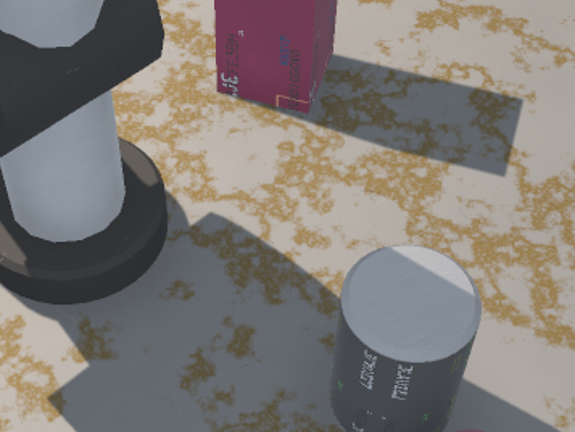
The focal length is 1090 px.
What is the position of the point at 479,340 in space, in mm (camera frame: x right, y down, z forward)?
(120, 78, 684)

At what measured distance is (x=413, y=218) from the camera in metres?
0.743

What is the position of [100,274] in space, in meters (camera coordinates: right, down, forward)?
(-0.116, 0.036, 0.670)

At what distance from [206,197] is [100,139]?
134 mm

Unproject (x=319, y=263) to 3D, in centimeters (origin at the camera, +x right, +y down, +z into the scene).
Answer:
(2.1, 3.1, 71.7)

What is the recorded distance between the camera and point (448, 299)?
57.0cm

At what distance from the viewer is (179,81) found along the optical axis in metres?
0.817

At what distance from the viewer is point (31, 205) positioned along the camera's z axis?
654mm

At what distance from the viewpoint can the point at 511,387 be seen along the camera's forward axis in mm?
664

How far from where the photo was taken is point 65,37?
1.786 feet

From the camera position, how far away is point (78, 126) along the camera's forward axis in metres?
0.606

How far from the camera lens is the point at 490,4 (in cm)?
88.2

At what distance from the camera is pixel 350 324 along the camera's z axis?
562 mm

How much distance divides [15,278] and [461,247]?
29.1 centimetres
